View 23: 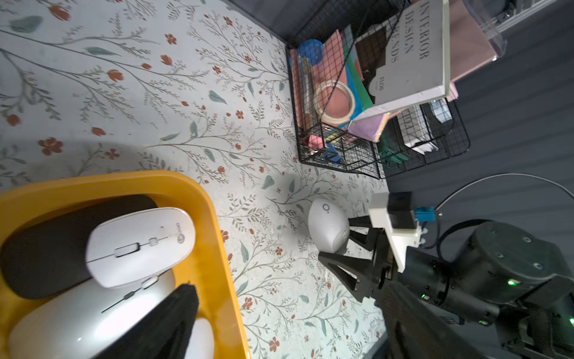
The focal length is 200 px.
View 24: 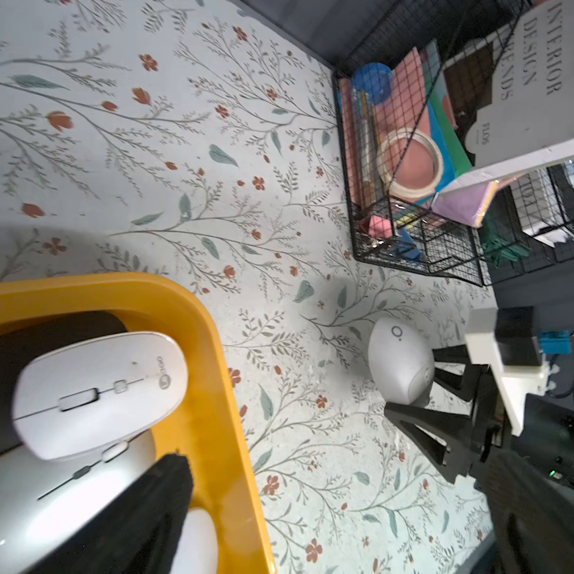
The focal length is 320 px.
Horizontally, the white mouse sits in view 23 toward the left.
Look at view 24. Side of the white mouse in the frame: left.
